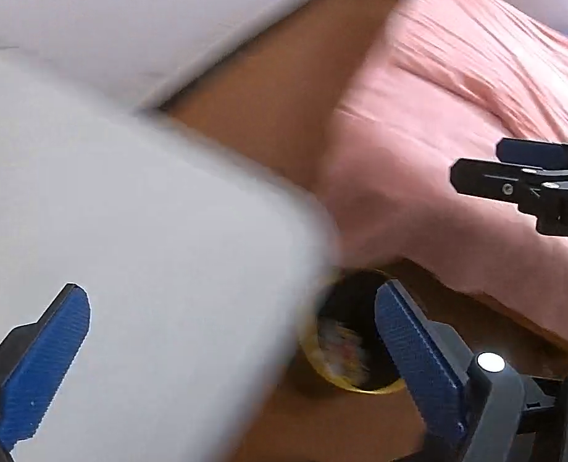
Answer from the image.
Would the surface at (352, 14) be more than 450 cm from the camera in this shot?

no

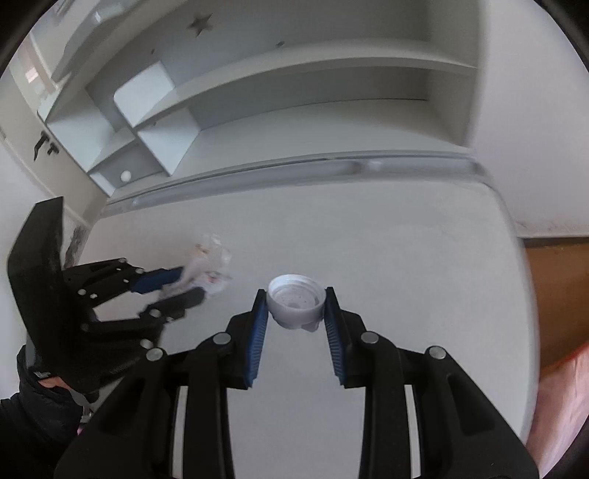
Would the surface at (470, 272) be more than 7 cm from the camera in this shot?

yes

